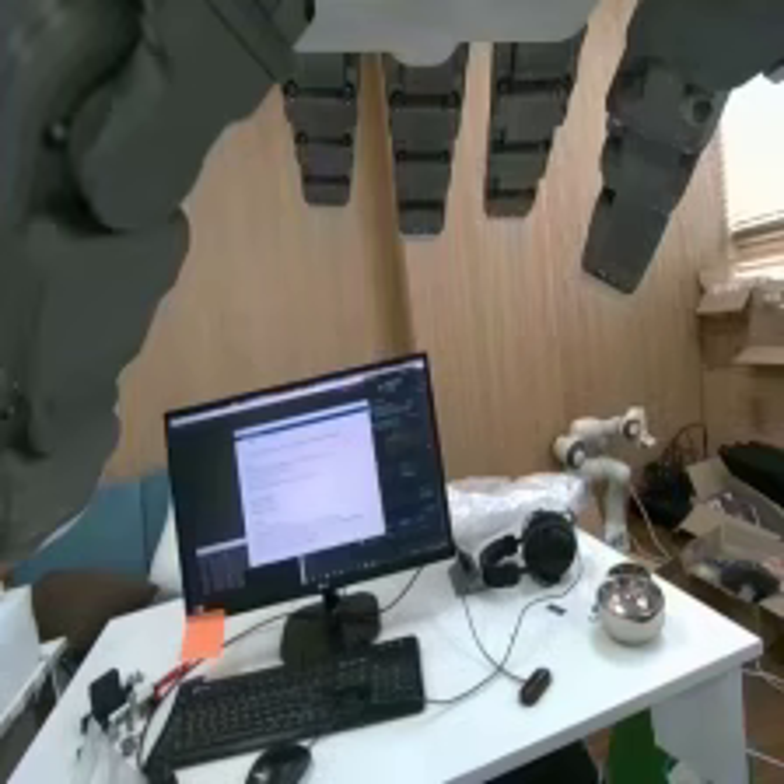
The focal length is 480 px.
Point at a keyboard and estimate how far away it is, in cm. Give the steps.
Location: (243, 715)
Edges: (165, 728), (422, 676)
Span in the image = √((422 − 165)² + (728 − 676)²) = 262 px
Real span ≈ 43.7 cm
Depth = focal length × real span ÷ span in the image = 480 × 43.7 ÷ 262 = 80.1 cm
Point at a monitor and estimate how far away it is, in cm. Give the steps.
Location: (323, 484)
Edges: (179, 533), (443, 496)
Span in the image = √((443 − 179)² + (533 − 496)²) = 267 px
Real span ≈ 53.2 cm
Depth = focal length × real span ÷ span in the image = 480 × 53.2 ÷ 267 = 95.6 cm
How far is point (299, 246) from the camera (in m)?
2.652
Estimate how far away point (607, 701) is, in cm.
70.8
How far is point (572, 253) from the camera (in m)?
2.982
